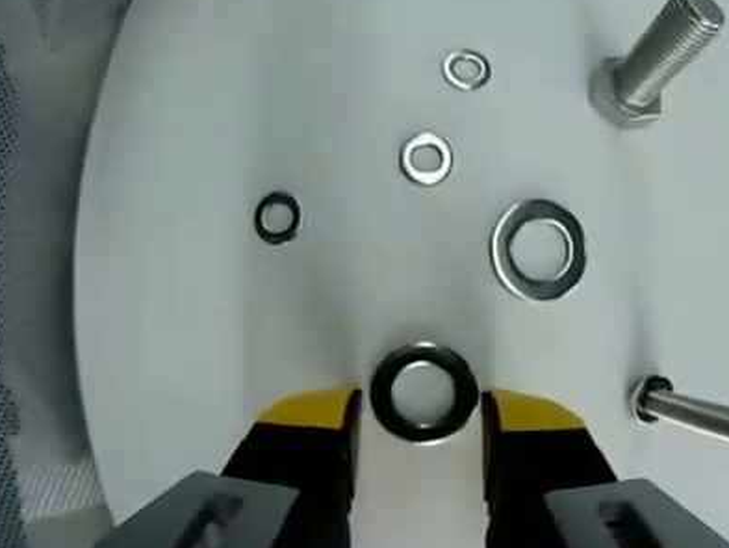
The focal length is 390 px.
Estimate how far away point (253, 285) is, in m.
0.13
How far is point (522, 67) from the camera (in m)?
0.15
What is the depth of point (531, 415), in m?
0.09
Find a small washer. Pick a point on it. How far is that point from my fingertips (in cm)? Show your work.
Where the fingertips would meet: pixel (417, 400), depth ≈ 12.5 cm
Small washer: pixel (425, 142), depth ≈ 14.0 cm
Ahead = object depth - fingertip depth = 14.0 - 12.5 = 1.5 cm
Right of the fingertips ≈ 0.3 cm
Down from the fingertips ≈ -9.0 cm
Total distance = √(ahead² + right² + down²) = √(1.5² + 0.3² + (-9.0)²) = 9.1 cm
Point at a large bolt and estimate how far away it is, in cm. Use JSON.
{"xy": [627, 82], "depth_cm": 12.5}
